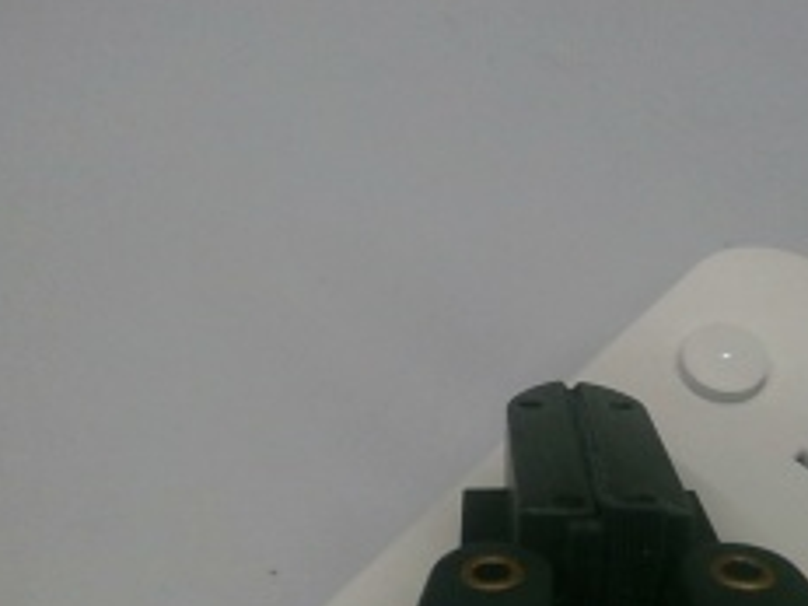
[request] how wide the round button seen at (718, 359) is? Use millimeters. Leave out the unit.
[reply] 15
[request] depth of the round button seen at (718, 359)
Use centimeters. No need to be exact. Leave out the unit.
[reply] 13
